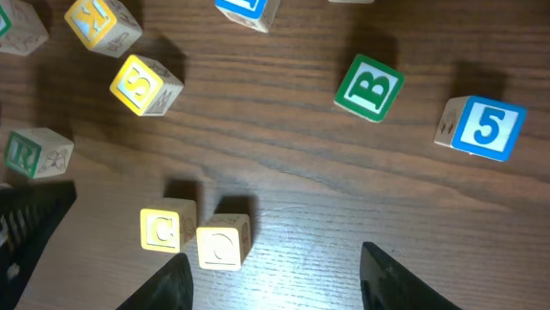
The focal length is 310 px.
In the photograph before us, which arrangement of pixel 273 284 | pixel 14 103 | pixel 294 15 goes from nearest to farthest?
pixel 294 15 < pixel 273 284 < pixel 14 103

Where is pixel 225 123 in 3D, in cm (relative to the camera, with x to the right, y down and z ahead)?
(-3.6, -2.3, 22.7)

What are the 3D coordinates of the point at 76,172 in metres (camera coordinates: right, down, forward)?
(-0.168, 0.015, 0.255)

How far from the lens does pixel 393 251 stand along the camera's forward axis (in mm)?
217

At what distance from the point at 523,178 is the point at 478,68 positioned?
75 millimetres

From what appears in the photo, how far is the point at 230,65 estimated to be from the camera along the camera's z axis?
0.221 metres

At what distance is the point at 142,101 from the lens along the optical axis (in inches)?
8.07

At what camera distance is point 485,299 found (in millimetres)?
211

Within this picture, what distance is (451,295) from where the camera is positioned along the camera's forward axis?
0.702 feet

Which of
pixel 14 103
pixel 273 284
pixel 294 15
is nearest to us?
pixel 294 15

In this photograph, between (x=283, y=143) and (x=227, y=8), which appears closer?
(x=227, y=8)

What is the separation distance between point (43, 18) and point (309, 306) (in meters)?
0.308

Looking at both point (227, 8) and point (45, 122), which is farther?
point (45, 122)

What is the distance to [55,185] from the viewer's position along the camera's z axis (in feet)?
0.609

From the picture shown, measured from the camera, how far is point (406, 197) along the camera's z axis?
0.694 feet

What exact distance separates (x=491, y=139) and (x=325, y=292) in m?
0.149

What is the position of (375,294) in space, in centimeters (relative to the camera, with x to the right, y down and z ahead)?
(2.7, 3.7, 8.2)

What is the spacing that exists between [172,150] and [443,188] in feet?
0.637

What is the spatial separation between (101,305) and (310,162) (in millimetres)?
226

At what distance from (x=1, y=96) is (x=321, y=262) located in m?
0.301

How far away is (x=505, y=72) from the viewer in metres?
0.192

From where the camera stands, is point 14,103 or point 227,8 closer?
point 227,8

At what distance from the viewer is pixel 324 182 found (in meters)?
0.220
